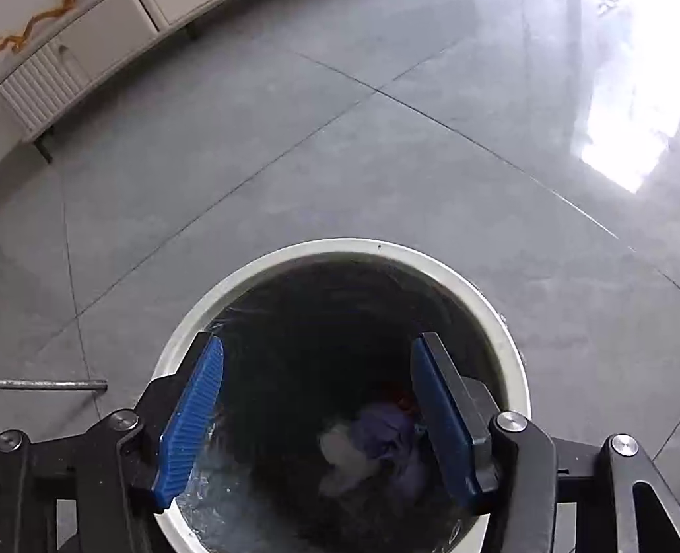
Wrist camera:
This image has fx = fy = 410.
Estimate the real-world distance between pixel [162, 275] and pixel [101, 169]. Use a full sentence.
The direct distance between pixel [162, 275] and pixel [101, 169] works out to 547 millimetres.
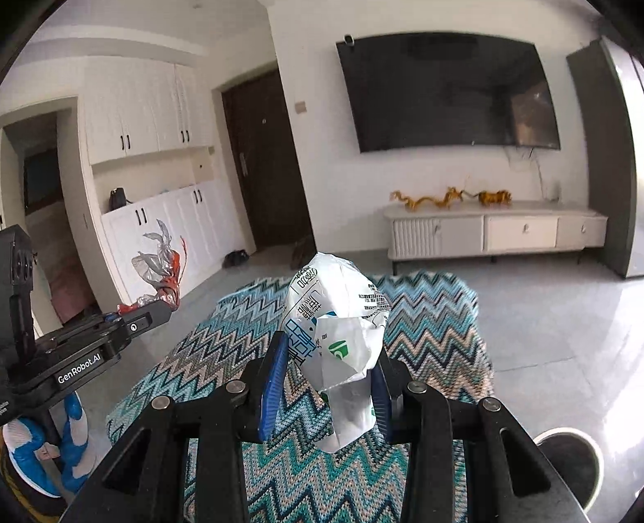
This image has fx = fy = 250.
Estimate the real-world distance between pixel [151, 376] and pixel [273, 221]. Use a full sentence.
The direct distance between pixel [151, 376] and pixel [273, 221] works out to 2440 millimetres.
